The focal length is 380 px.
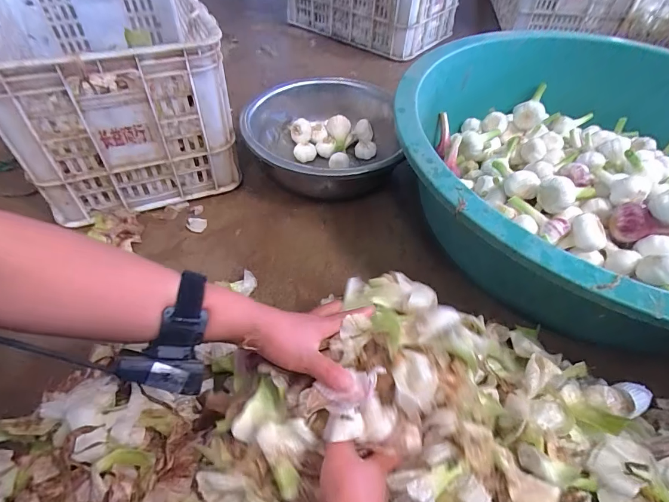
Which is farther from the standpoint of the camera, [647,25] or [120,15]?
[647,25]

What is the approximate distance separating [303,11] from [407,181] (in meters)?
1.00

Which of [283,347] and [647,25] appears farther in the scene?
[647,25]

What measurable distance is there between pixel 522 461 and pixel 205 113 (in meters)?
0.70

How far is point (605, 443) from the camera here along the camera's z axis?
1.320 ft

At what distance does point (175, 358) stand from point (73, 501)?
0.688 ft

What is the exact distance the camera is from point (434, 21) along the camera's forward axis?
3.808 feet

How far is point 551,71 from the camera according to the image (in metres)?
0.84

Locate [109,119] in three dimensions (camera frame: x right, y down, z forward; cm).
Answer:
(-36.6, -21.4, 62.0)

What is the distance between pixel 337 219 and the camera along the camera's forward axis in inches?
29.35

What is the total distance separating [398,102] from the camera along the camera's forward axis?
2.097 ft

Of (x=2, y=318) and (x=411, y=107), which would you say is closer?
(x=2, y=318)

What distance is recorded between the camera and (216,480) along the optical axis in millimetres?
369

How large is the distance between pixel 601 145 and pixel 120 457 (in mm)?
832

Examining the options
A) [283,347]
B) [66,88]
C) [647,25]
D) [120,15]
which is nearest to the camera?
[283,347]

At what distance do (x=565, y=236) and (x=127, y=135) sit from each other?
28.15 inches

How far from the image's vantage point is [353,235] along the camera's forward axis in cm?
73.3

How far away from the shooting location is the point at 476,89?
0.85 metres

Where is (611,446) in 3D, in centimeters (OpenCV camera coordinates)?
(29.1, 20.4, 39.9)

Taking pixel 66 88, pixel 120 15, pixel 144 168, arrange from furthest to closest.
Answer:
pixel 120 15, pixel 144 168, pixel 66 88

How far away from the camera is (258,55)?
1.34m

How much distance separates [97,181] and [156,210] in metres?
0.11

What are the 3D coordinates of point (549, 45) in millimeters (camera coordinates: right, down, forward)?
(454, -435, 806)
